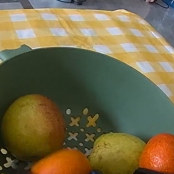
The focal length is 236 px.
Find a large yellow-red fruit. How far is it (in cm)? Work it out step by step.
Location: (32, 126)
Opposite edges: (3, 141), (61, 112)
Size in pixels = sqrt((61 - 3)**2 + (141 - 112)**2) = 65 px
True size ~ 6.1 cm
Depth = focal length * true size / size in pixels = 236 * 6.1 / 65 = 22.1 cm
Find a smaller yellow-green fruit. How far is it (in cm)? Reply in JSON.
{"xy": [115, 156], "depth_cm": 20.1}
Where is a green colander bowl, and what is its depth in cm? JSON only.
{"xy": [92, 72], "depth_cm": 26.1}
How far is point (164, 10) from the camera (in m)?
1.85
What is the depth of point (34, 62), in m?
0.23
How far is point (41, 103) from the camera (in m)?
0.22
